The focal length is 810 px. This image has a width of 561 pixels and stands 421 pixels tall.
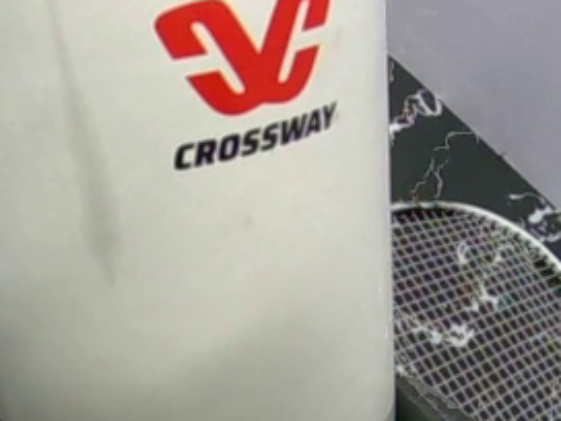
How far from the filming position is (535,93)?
66.4cm

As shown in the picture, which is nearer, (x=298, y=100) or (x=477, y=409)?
(x=298, y=100)

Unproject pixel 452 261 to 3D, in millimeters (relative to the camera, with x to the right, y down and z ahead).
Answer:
(122, 37, 585)

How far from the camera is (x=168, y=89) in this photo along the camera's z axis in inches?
3.24

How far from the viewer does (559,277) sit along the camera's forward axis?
0.631 meters

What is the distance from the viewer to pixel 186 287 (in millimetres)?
90

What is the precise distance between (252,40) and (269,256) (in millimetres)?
24

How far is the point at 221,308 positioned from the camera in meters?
0.093

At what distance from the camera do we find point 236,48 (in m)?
0.083

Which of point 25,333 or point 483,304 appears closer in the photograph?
point 25,333

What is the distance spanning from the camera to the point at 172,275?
3.53 inches

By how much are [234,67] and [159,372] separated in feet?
0.119

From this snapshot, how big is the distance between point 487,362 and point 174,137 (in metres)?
0.492

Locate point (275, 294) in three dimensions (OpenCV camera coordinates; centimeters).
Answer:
(-0.1, 1.0, 9.5)

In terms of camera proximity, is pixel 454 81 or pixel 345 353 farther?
pixel 454 81

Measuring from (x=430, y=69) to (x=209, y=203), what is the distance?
0.638 metres

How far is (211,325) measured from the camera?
0.093 m

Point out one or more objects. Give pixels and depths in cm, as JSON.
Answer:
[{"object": "white tube", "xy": [153, 104], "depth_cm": 8.2}]
